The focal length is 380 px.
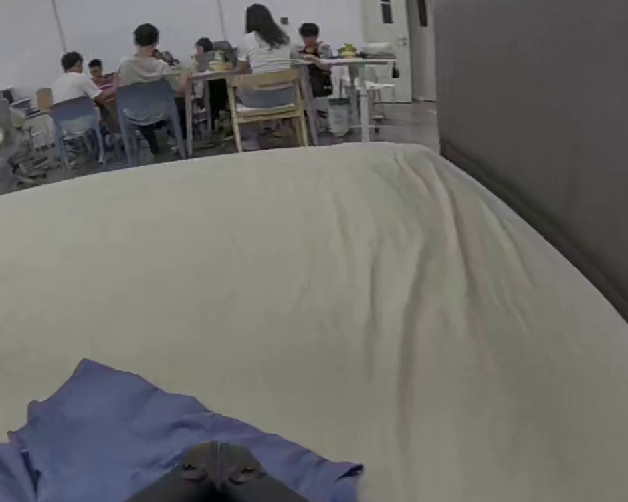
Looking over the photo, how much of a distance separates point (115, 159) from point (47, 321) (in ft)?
12.326

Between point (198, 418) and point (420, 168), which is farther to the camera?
point (420, 168)

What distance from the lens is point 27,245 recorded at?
743 mm

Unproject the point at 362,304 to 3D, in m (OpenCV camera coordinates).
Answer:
(0.069, 0.072, 0.526)

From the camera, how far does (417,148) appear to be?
1.254m

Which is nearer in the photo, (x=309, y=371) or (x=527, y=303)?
(x=309, y=371)

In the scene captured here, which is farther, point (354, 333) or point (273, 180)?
point (273, 180)

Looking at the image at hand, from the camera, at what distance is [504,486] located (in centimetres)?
28.6

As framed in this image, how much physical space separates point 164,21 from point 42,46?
211.5 centimetres

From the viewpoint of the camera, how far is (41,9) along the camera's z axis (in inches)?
166.46

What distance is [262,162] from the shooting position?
1175 millimetres

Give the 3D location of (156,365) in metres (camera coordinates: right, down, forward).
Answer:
(-0.187, 0.139, 0.417)

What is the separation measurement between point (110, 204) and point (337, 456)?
908 mm

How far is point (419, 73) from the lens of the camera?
19.856ft

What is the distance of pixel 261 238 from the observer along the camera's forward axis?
705mm

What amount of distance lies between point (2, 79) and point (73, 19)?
1740 mm

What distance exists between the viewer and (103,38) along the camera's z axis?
15.481 feet

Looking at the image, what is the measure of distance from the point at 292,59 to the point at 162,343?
8.776 ft

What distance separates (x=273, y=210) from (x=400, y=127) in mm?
3863

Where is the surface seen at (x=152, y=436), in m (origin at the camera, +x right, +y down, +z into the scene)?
(-0.152, 0.183, 0.317)

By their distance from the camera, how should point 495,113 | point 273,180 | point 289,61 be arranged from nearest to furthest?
point 495,113 → point 273,180 → point 289,61

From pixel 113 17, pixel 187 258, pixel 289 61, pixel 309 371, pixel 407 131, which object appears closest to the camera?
pixel 309 371

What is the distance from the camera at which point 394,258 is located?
62.9 centimetres
